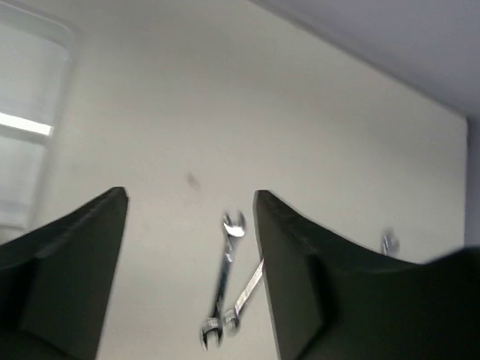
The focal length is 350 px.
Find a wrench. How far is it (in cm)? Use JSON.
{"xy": [235, 228], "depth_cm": 42.8}
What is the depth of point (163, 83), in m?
0.40
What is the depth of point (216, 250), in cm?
41.4
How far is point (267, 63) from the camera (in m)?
0.48
